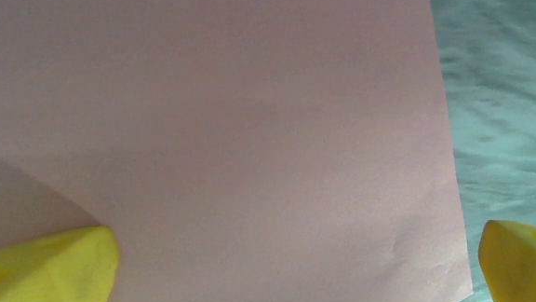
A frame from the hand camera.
fingertip distance (the paper near 213,68) (cm)	5
